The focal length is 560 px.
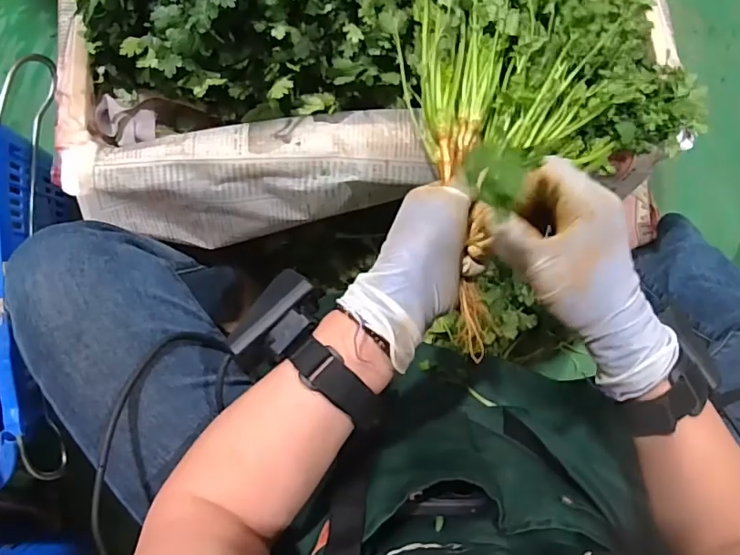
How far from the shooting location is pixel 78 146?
0.433 metres

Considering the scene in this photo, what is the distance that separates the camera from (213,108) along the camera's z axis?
48.5 centimetres

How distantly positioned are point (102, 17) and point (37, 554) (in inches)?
23.41

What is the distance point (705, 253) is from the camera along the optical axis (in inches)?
23.30

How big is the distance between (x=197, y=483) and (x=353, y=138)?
286mm

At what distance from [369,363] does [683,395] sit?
0.193 m

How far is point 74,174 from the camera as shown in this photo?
0.436m

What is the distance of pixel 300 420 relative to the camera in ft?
1.062

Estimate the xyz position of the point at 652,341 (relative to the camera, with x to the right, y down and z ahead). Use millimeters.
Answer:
(160, 35, 288)

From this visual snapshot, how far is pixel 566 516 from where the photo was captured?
13.40 inches

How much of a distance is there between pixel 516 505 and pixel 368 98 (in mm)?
344

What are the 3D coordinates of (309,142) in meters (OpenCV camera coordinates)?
(-0.050, -0.109, 0.445)

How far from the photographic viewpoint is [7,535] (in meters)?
0.635

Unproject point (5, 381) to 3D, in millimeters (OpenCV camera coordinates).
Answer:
(-349, 95, 448)

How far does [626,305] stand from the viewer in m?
0.282

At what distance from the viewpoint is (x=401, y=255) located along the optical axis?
34.9 centimetres

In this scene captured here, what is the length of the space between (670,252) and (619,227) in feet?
1.258
